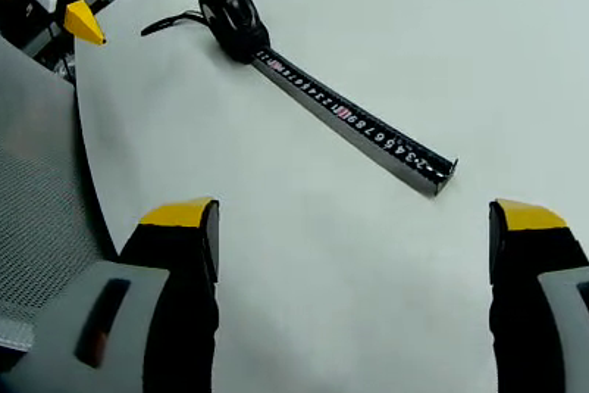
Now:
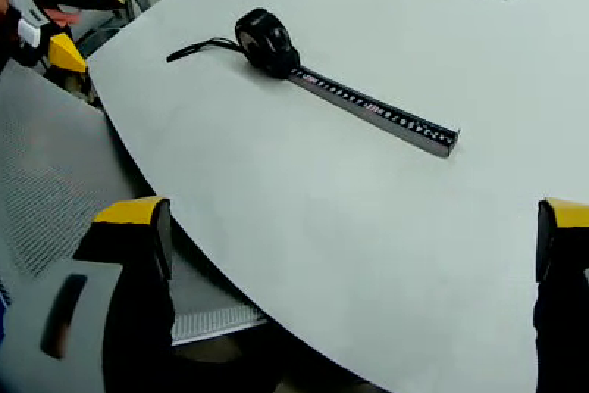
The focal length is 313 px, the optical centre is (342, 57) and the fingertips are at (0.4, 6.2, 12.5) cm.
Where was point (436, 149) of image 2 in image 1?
[422, 184]
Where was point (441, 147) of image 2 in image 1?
[428, 184]
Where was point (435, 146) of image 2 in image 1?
[420, 181]
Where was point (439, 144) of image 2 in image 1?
[426, 179]
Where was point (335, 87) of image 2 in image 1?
[302, 79]
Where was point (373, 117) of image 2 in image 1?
[342, 126]
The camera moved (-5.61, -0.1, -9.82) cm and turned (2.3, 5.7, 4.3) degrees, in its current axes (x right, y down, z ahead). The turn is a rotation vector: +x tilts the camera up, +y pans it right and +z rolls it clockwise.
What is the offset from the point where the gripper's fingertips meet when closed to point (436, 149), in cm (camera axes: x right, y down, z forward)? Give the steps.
In image 1: (422, 184)
Lens distortion: large, but it mostly cancels out here
Without the rotation = (422, 184) rotated by (-2.3, -5.7, -4.3) degrees = (400, 191)
Disparity in y = 191 - 149 = 42 px
Pixels from centre = 191 - 57 = 134 px
Depth = (focal length * move down - pixels from centre * move ahead) / disparity = (313 * (-0.1) - 134 * (-9.82)) / 42 = (-31.3 - (-1315.88)) / 42 = 1284.58 / 42 = 30.6 cm
Right of the camera ≈ 9.8 cm
Down from the camera ≈ 9.6 cm
Offset = (right, down, depth) - fingertips = (9.8, 9.6, 30.6) - (0.4, 6.2, 12.5) = (9.4, 3.4, 18.1) cm
Between the fingers? no
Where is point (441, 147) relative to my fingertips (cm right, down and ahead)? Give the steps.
In image 1: (428, 184)
Lens distortion: large, but it mostly cancels out here
Without the rotation = (428, 184) rotated by (-2.3, -5.7, -4.3) degrees = (406, 190)
Disparity in y = 190 - 147 = 43 px
Pixels from centre = 190 - 57 = 133 px
Depth = (focal length * move down - pixels from centre * move ahead) / disparity = (313 * (-0.1) - 133 * (-9.82)) / 43 = (-31.3 - (-1306.06)) / 43 = 1274.76 / 43 = 29.6 cm
Right of the camera ≈ 9.9 cm
Down from the camera ≈ 9.1 cm
Offset = (right, down, depth) - fingertips = (9.9, 9.1, 29.6) - (0.4, 6.2, 12.5) = (9.5, 2.9, 17.1) cm
Between the fingers? no
